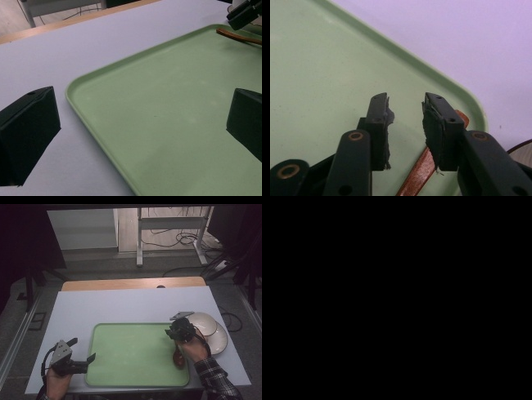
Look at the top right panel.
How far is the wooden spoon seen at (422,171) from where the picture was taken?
12.5 cm
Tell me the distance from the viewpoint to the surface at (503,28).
19.6 cm
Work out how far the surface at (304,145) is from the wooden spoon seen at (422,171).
8.9 cm
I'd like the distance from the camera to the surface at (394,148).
13.5 cm
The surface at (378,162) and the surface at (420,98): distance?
8.6 cm
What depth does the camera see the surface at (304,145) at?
13.0 cm
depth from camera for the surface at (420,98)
15.3 cm
